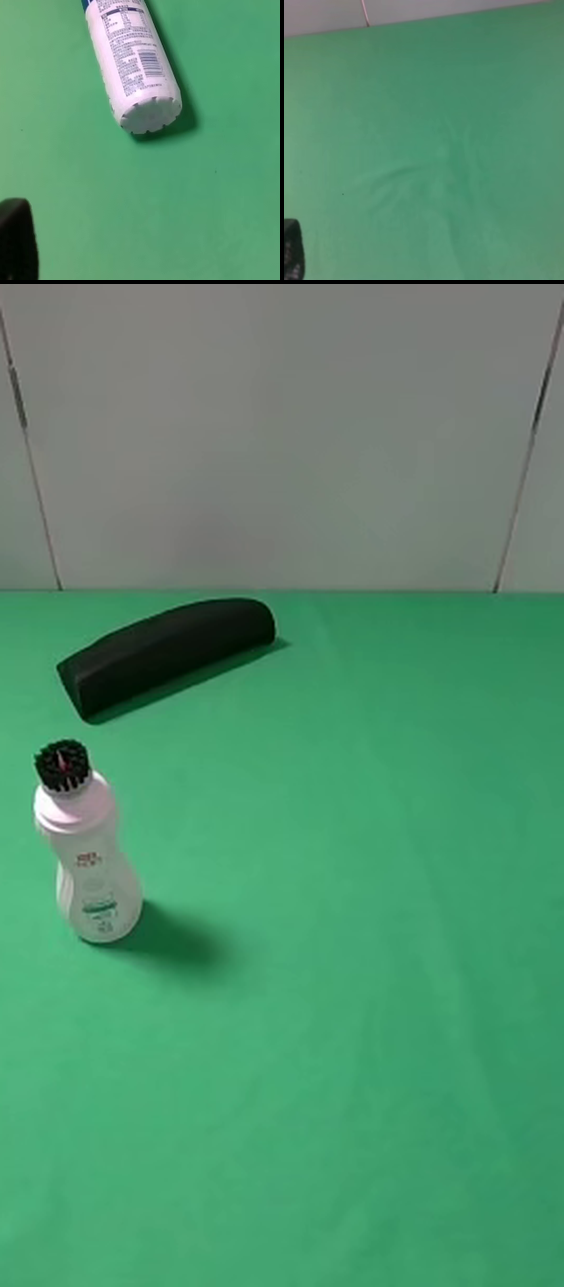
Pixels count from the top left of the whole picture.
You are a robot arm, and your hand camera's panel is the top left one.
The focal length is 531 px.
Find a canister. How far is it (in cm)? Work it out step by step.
Location: (124, 36)
Endpoints: (91, 42), (151, 19)
Apparent span = √((151 - 91)² + (42 - 19)²) = 64 px
True span ≈ 4.7 cm
Depth = focal length · true span / apparent span = 531 · 4.7 / 64 = 39.0 cm
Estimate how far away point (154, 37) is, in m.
0.389
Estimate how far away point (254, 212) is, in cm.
36.6
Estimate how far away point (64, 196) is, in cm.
36.9
